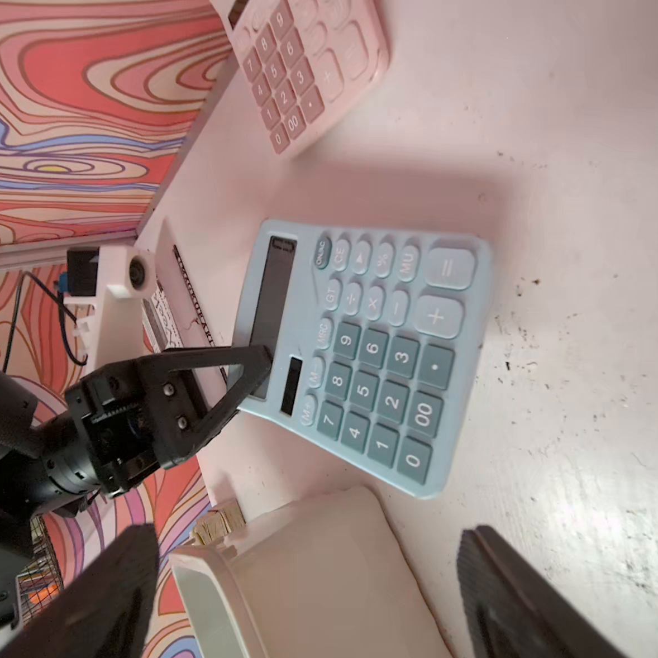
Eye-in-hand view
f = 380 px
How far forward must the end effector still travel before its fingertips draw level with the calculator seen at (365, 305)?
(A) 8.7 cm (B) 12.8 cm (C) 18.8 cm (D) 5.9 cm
(B)
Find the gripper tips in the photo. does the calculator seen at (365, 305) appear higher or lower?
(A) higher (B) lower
(A)
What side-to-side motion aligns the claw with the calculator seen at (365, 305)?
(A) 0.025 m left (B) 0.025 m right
(B)
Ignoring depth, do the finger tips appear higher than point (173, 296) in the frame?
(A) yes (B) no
(B)
